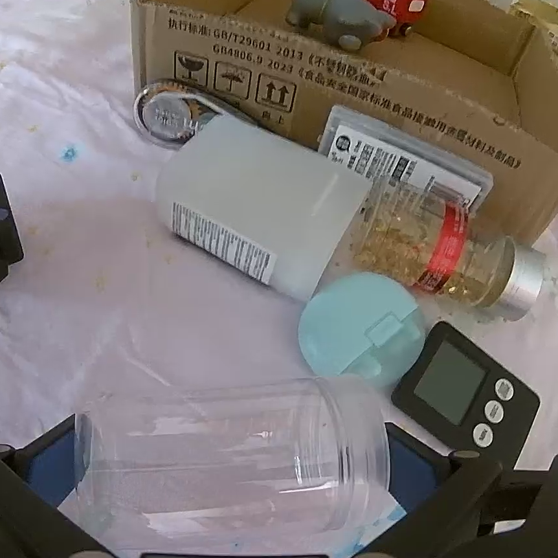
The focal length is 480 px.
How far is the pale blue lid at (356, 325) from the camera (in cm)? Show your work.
True size ~ 5.4 cm
Endpoints: (301, 315), (424, 339)
Apparent size = sqrt((424 - 301)**2 + (339 - 315)**2) = 125 px
Depth = focal length * true size / apparent size = 480 * 5.4 / 125 = 20.7 cm
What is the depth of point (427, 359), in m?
0.204
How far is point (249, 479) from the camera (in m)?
0.118
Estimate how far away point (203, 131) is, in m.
0.215
